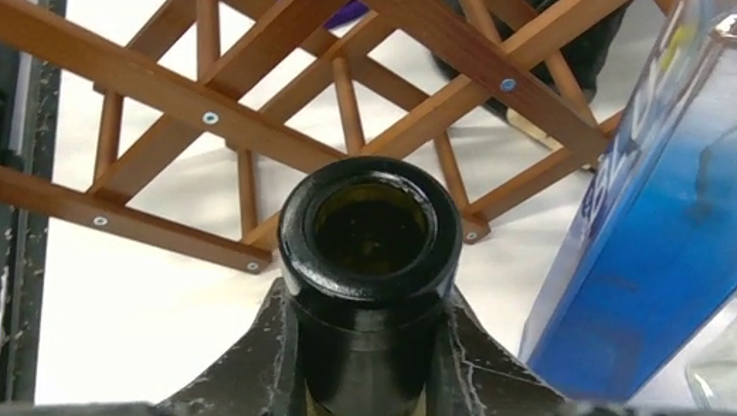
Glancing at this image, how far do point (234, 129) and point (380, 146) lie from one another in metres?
0.09

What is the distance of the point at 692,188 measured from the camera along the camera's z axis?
198 mm

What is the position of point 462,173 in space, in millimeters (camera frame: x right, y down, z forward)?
(75, -27, 484)

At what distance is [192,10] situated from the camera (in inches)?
15.18

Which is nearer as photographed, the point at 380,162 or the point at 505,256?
the point at 380,162

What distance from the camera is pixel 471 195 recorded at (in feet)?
1.54

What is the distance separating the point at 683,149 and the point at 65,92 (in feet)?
1.68

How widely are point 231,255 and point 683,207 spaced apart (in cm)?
28.1

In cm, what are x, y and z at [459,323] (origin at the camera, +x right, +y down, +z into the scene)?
(1.6, 2.1, 10.9)

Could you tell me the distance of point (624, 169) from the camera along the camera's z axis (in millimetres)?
215

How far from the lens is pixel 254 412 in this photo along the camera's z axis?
2.80 inches

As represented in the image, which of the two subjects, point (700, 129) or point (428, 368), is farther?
point (700, 129)

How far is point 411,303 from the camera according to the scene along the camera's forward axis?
96mm

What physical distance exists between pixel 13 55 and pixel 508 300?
1.575ft

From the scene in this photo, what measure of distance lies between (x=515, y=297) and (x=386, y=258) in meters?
0.32

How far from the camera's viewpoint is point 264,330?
0.10 meters

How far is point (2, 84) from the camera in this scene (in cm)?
52.2

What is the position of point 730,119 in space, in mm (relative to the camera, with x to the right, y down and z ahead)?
(105, -26, 175)

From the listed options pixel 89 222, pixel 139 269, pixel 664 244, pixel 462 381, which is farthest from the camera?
pixel 139 269

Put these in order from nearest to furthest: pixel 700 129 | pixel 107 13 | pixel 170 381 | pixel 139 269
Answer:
pixel 700 129 → pixel 170 381 → pixel 139 269 → pixel 107 13

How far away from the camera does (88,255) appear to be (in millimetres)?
437

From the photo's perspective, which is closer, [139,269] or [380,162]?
[380,162]

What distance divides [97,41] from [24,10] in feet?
0.09
